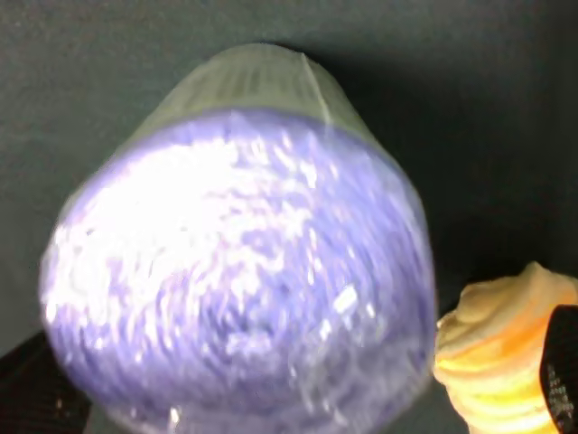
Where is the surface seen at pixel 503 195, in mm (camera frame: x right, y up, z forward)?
(78, 9, 206)

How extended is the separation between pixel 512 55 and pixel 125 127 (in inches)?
5.29

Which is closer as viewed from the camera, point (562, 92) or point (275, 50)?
point (275, 50)

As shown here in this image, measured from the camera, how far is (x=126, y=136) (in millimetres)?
191

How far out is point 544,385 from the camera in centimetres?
12.3

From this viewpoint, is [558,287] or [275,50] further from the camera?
[558,287]

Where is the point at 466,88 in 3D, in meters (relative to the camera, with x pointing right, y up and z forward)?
(0.059, 0.046, 0.191)

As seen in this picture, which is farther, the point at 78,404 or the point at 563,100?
the point at 563,100

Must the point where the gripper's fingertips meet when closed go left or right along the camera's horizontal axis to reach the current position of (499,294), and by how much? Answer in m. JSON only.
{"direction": "right", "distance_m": 0.070}

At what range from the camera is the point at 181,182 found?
0.079 metres

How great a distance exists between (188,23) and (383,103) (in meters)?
0.071

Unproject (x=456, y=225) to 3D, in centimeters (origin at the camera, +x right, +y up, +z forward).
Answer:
(6.2, -0.2, 20.9)

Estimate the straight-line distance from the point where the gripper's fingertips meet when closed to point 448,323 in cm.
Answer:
10.0

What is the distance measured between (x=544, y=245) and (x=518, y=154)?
0.039 metres

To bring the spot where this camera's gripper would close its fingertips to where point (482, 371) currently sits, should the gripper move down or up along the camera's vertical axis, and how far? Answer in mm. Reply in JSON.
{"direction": "down", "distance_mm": 22}

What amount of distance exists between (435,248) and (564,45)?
0.083 m

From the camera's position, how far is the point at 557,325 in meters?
0.116

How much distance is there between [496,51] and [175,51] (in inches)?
4.24

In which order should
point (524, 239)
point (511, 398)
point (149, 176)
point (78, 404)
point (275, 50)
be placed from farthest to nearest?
point (524, 239), point (511, 398), point (275, 50), point (78, 404), point (149, 176)

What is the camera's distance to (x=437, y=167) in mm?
201

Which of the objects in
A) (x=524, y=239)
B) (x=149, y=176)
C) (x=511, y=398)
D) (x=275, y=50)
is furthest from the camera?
(x=524, y=239)

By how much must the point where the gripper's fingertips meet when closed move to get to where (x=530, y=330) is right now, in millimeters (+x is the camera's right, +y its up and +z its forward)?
(77, -8, 65)

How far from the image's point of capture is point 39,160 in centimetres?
19.3

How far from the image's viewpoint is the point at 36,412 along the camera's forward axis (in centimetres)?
10.0

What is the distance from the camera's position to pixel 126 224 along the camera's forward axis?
0.081 meters

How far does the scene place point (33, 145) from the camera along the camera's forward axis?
19.1cm

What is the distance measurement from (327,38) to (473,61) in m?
0.051
